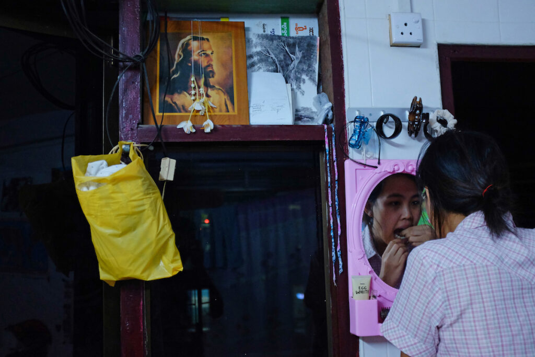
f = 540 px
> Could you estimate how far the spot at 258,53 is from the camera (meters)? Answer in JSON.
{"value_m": 1.49}
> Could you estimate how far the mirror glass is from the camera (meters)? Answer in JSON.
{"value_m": 1.42}
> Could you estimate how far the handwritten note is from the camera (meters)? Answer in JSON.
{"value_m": 1.45}
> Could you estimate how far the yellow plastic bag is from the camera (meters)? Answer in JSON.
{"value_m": 1.24}
